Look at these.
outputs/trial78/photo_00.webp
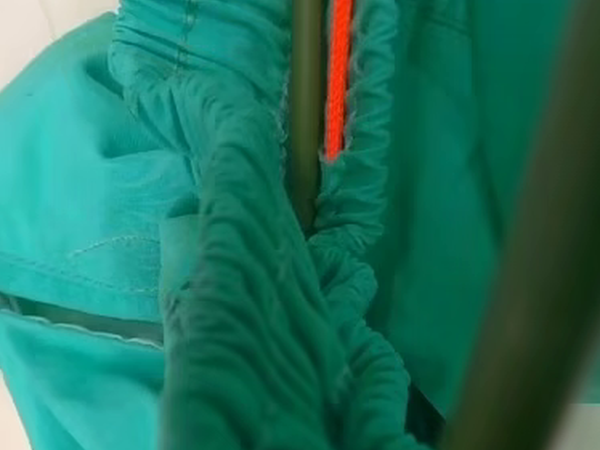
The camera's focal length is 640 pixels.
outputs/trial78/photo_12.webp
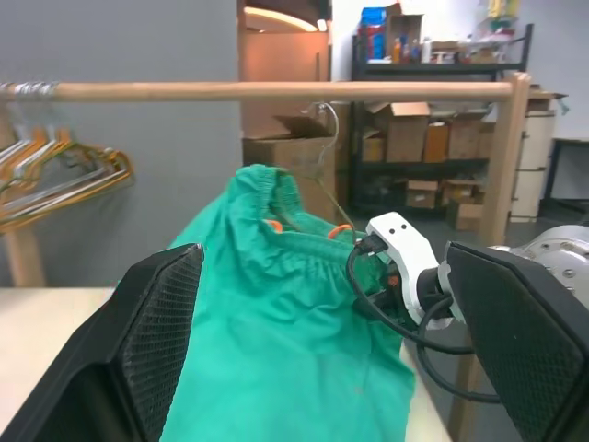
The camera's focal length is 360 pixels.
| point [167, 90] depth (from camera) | 56 cm |
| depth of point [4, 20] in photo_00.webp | 25 cm |
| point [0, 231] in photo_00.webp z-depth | 14 cm |
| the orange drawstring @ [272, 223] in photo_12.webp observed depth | 44 cm |
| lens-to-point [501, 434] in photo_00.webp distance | 6 cm |
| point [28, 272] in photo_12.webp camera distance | 62 cm |
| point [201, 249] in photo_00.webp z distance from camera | 8 cm |
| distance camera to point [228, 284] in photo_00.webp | 8 cm |
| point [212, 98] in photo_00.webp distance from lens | 9 cm |
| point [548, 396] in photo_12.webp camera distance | 7 cm |
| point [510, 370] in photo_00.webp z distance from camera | 6 cm |
